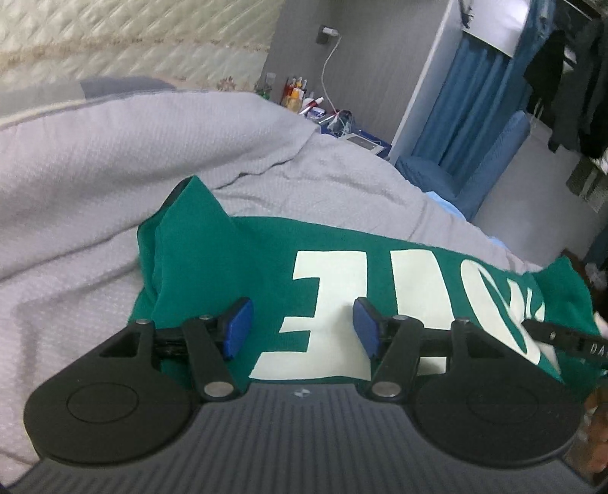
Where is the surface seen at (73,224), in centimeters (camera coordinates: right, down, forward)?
(-22.1, -1.3, 20.3)

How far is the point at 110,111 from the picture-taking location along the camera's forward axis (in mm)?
243

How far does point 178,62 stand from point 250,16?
272 mm

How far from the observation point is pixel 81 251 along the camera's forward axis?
206 millimetres

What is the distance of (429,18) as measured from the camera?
81.3 cm

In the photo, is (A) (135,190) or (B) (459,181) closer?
(A) (135,190)

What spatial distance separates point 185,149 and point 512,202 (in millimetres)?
2145

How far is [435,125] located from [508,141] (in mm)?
836

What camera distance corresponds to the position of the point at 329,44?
3.504 feet

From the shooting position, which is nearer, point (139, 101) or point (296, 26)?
point (139, 101)

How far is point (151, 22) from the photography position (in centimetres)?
42.6

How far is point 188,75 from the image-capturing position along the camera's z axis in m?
0.61

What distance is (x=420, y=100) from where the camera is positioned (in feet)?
3.74

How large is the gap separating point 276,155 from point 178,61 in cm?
43.8

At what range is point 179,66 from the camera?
572mm

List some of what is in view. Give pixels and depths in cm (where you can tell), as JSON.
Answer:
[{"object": "green garment", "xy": [243, 266]}, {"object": "green sweatshirt", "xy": [342, 266]}, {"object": "grey bedspread", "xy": [95, 160], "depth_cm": 20.7}]

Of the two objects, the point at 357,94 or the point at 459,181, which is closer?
the point at 357,94

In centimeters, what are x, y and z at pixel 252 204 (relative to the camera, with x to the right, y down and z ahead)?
(-6.7, -4.2, 35.2)
